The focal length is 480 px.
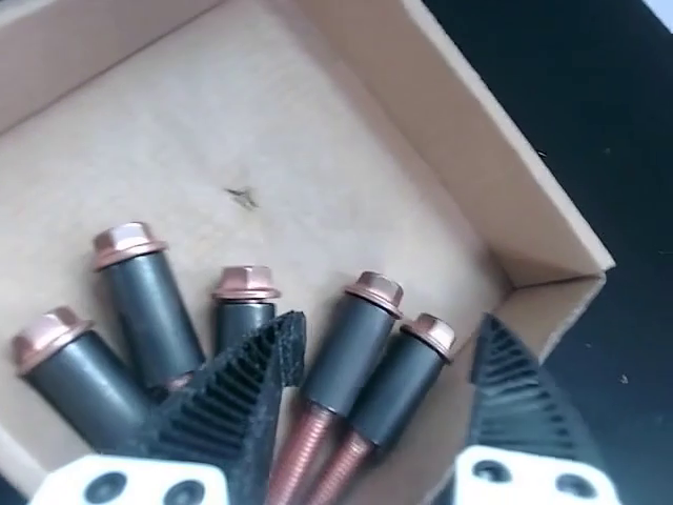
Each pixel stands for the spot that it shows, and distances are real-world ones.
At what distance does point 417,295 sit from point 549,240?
54 millimetres

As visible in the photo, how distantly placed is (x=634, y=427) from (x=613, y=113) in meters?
0.150

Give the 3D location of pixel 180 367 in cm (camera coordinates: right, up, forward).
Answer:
(-4.6, -3.8, 14.7)

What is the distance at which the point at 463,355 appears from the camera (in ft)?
0.624

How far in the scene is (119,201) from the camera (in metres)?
0.165

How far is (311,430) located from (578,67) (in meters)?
0.213

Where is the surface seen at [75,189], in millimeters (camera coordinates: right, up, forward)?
(-86, 18, 161)

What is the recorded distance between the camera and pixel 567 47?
0.786ft

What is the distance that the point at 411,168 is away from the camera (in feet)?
0.663

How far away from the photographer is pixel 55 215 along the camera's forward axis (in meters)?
0.157

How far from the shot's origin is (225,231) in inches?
6.86

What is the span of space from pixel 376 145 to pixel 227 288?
8.7 cm

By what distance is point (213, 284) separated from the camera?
6.68 inches

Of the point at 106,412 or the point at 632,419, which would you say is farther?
the point at 632,419

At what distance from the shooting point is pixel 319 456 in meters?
0.166

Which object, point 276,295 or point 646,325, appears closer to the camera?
point 276,295

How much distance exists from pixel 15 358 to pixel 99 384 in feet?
0.090

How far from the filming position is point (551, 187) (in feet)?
0.556

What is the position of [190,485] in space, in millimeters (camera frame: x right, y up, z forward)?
(-21, -37, 73)

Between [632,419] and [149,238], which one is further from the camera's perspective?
[632,419]

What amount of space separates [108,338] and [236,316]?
42 mm
